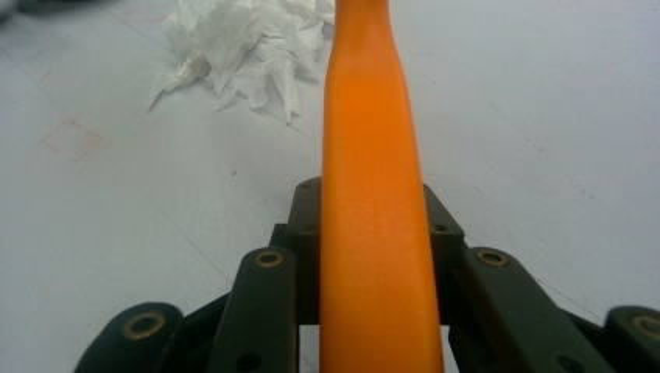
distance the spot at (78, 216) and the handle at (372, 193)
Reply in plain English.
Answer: Straight-line distance, the spot at (78, 216) to the handle at (372, 193): 203 millimetres.
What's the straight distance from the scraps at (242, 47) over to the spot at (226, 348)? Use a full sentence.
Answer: A string stretched from the scraps at (242, 47) to the spot at (226, 348) would measure 235 millimetres.
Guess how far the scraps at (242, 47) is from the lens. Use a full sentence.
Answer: In this image, the depth of the scraps at (242, 47) is roughly 244 millimetres.
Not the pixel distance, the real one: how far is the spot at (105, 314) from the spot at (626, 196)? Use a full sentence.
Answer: Taking depth into account, the spot at (105, 314) and the spot at (626, 196) are 268 millimetres apart.
